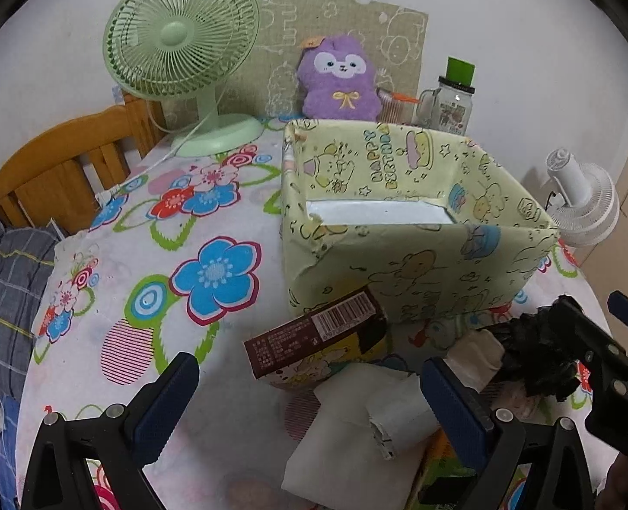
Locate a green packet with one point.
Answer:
(431, 495)

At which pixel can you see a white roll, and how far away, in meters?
(400, 413), 0.109 meters

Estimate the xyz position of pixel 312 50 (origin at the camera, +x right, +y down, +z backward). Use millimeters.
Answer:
(-1, -373, -376)

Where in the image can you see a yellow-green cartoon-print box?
(418,253)

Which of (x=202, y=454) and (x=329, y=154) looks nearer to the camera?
(x=202, y=454)

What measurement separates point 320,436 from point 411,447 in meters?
0.05

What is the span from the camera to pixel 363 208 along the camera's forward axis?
10.67 inches

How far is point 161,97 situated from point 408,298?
393mm

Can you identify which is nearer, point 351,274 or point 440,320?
point 351,274

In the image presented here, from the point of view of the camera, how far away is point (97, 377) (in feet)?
0.47

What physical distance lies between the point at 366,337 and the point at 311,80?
1.422 feet

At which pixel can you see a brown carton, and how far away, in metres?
(314, 336), 0.125 metres

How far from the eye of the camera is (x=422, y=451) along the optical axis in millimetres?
106

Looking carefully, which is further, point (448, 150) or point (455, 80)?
point (455, 80)

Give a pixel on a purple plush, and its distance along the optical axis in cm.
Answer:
(338, 85), 37.9 cm

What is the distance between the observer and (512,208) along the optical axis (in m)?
0.18

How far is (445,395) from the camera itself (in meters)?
0.08

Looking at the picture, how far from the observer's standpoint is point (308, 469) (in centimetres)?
10.6

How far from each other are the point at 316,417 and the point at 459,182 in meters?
0.26

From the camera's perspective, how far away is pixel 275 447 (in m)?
0.13

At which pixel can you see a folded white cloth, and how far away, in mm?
(349, 457), 108 mm

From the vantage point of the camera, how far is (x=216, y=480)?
0.11 metres

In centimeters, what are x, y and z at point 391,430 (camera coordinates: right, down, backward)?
(3.8, 8.4, -10.4)
